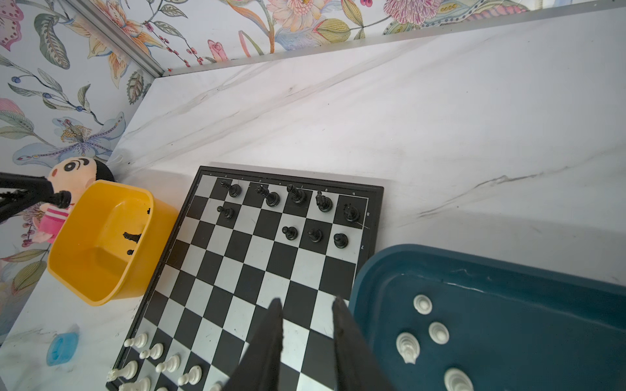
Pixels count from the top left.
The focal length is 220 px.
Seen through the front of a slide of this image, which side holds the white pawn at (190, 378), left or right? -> Left.
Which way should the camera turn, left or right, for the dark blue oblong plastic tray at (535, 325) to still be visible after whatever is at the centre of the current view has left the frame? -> Right.
